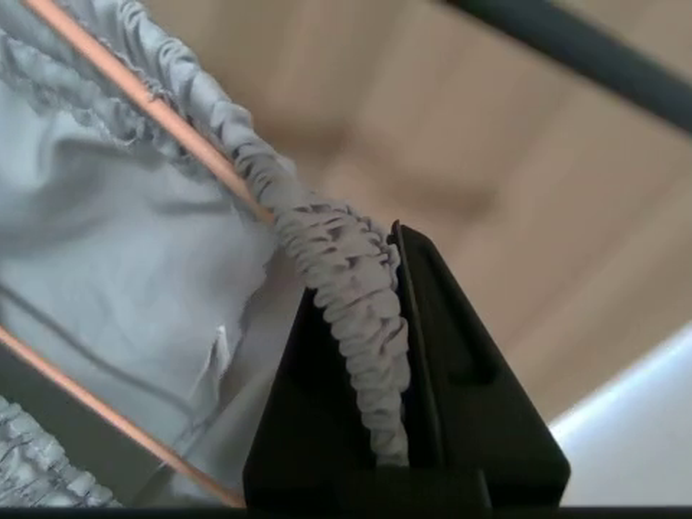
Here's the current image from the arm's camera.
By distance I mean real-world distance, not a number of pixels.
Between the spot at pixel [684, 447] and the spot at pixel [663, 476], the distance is 0.062 meters.
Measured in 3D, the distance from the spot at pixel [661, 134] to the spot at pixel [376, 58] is 0.323 meters.
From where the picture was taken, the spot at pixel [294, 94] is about 0.370 meters away.
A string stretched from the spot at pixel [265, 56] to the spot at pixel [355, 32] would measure 0.068 meters.
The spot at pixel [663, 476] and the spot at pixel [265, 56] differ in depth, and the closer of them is the spot at pixel [265, 56].
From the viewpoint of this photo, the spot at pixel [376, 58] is 0.360 meters away.
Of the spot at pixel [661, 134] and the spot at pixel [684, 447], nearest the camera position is the spot at pixel [661, 134].
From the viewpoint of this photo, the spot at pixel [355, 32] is 0.341 meters away.
